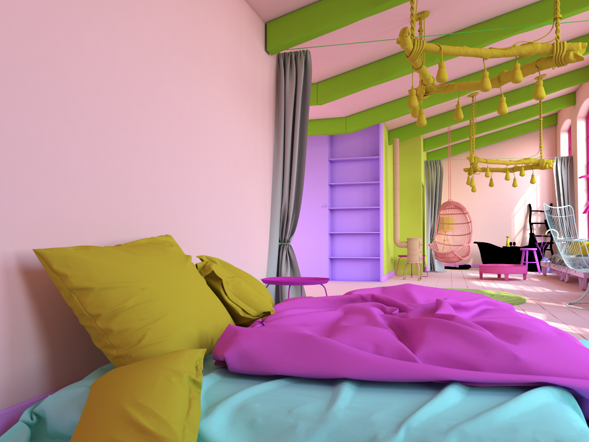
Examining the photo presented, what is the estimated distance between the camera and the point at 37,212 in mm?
2235

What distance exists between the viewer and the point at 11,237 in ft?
6.89

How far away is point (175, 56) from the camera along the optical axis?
3.39 meters

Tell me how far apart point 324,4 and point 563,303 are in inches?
180

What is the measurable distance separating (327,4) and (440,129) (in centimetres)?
769

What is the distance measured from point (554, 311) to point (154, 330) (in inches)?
195

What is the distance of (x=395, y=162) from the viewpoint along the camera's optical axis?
33.4ft

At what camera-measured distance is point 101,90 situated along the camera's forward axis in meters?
2.66

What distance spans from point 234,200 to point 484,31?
4159 millimetres

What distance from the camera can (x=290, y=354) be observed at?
6.65ft

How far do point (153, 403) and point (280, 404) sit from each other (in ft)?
1.48

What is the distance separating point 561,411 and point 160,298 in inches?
62.0

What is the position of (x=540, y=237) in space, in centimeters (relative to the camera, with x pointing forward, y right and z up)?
(1366, 660, -28)

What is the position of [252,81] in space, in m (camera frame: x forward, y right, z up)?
(4.72, -0.39, 1.35)

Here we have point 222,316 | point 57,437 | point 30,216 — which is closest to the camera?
point 57,437

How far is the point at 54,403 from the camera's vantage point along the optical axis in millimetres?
2005

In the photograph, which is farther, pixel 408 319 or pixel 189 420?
pixel 408 319

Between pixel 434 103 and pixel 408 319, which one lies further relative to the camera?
pixel 434 103

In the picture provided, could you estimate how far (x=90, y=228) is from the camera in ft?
8.41

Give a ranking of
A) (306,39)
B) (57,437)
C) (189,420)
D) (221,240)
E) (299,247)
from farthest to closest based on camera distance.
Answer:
(299,247)
(306,39)
(221,240)
(57,437)
(189,420)

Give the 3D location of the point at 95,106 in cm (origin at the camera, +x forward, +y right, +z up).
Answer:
(261, -102, 62)

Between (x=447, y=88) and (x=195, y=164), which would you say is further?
(x=447, y=88)

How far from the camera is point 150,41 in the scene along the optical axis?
10.2 feet
